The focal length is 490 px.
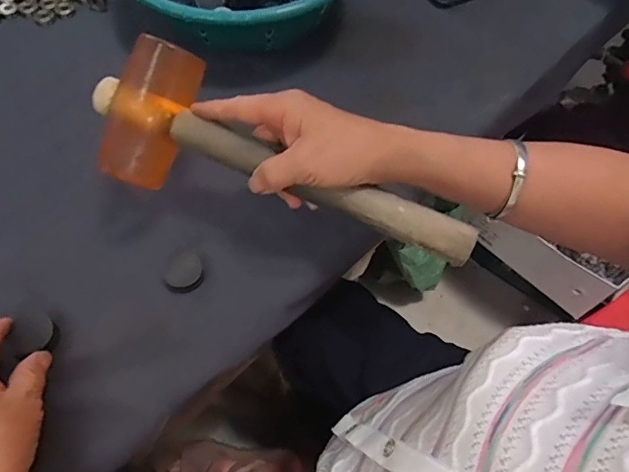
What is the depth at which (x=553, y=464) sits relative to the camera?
0.213 metres

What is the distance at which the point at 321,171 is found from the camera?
0.329 metres

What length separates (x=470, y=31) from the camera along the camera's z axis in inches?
23.17

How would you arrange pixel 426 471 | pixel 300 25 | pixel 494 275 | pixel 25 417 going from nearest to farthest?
pixel 426 471 → pixel 25 417 → pixel 300 25 → pixel 494 275

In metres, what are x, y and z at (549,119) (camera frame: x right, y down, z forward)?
(0.403, -0.199, 0.849)

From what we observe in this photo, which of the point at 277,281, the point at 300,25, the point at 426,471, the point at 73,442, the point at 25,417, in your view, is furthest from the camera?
the point at 300,25

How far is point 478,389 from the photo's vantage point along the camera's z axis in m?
0.274

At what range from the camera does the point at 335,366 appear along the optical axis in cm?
48.9

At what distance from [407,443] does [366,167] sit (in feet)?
0.593

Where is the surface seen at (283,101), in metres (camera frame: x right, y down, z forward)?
(-0.021, -0.090, 0.332)

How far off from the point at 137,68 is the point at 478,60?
0.389 meters

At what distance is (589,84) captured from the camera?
1251 millimetres

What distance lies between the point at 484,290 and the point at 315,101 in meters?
0.748

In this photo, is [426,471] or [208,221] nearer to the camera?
[426,471]

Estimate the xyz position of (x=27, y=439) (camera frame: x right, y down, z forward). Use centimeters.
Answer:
(-17.8, 12.6, 30.7)

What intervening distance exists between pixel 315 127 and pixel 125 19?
368mm

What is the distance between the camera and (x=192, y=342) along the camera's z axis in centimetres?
39.6

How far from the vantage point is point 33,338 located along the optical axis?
1.225ft

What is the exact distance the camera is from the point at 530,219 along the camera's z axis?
364 mm

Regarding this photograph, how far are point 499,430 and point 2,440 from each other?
27.9cm

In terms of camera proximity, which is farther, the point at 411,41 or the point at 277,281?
the point at 411,41

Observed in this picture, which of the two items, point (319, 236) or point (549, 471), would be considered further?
point (319, 236)

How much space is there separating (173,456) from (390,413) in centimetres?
52.0
